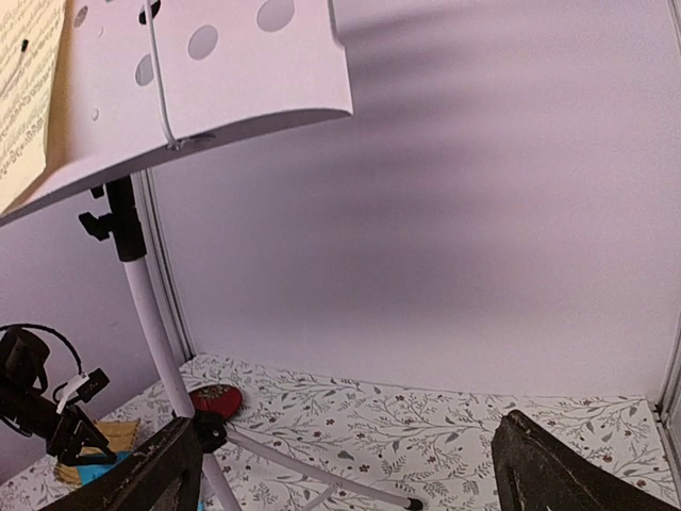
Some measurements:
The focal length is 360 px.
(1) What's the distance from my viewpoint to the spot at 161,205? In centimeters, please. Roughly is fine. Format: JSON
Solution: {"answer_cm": 89}
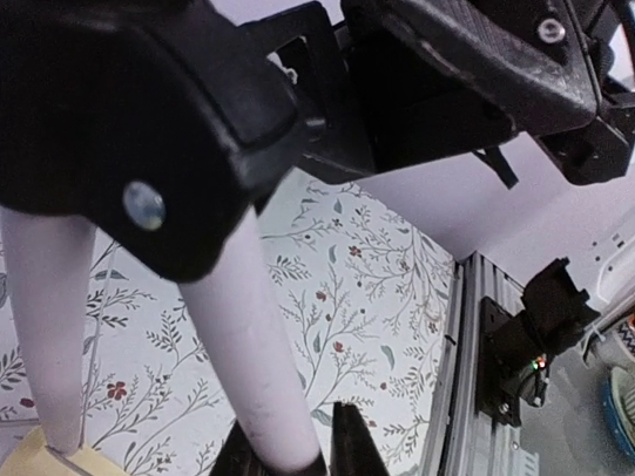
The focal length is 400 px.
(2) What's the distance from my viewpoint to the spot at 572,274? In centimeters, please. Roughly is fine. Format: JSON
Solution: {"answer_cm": 37}
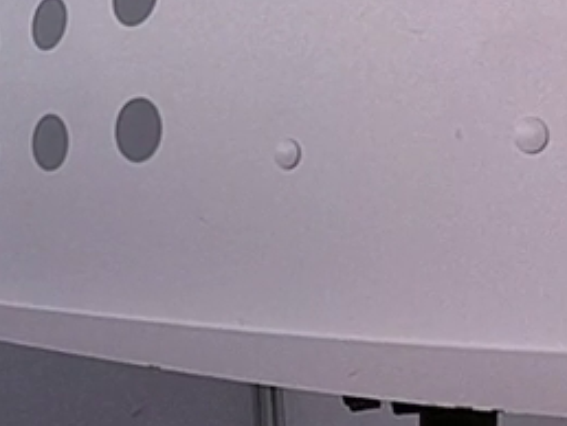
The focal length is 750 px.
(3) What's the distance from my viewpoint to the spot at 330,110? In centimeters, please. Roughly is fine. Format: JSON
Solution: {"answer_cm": 19}
